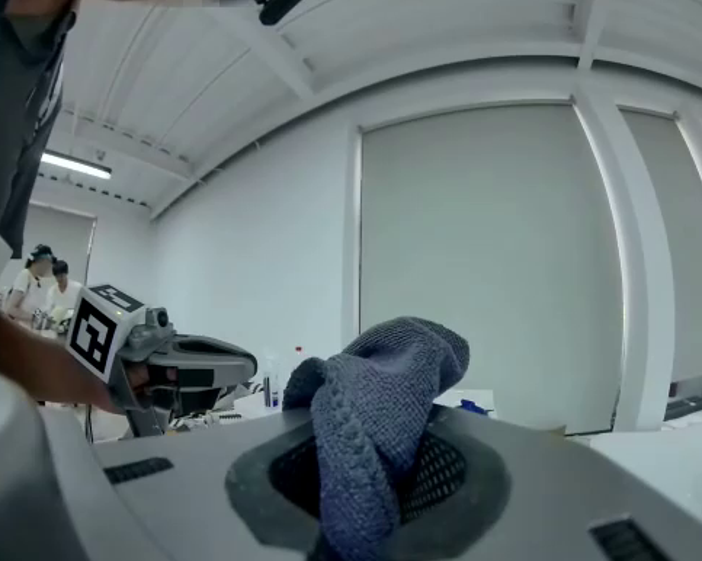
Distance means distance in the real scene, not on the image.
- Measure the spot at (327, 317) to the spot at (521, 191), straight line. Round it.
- 4 feet
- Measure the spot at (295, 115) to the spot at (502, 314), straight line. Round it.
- 7 feet
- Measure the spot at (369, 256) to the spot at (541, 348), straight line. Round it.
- 4 feet
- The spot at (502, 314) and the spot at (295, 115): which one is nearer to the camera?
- the spot at (502, 314)
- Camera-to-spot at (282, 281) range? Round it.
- 5 feet
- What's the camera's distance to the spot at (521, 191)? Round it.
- 3 feet
